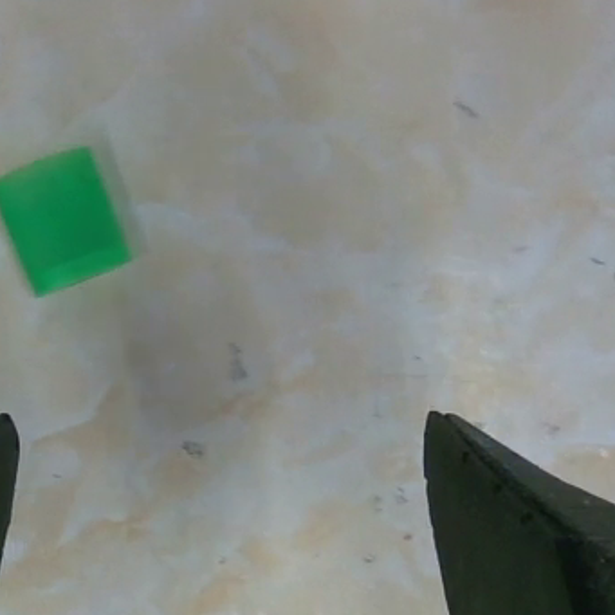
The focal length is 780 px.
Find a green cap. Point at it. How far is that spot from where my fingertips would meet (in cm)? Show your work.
Where the fingertips would meet: at (220, 435), depth: about 14.9 cm
Green cap: at (51, 193), depth: about 19.0 cm
Forward = object depth - fingertip depth = 19.0 - 14.9 = 4.1 cm
Right of the fingertips: about -4.1 cm
Down from the fingertips: about -5.3 cm
Distance = sqrt(forward^2 + right^2 + down^2) = sqrt(4.1^2 + (-4.1)^2 + (-5.3)^2) = 7.9 cm
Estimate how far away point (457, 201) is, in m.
0.208
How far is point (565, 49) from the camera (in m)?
0.207
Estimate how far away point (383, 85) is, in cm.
20.5
